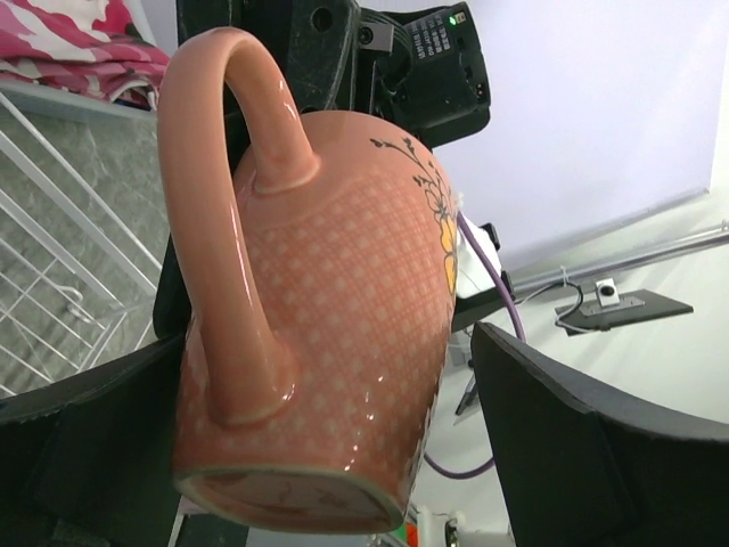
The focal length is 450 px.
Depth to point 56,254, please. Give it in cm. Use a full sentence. The image puts point 56,254 at a depth of 48.2 cm.
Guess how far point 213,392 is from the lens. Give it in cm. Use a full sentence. Relative to the camera, point 213,392 sits at a depth of 8.5 cm.
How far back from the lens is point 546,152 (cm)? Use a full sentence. The depth at point 546,152 is 81.1 cm.
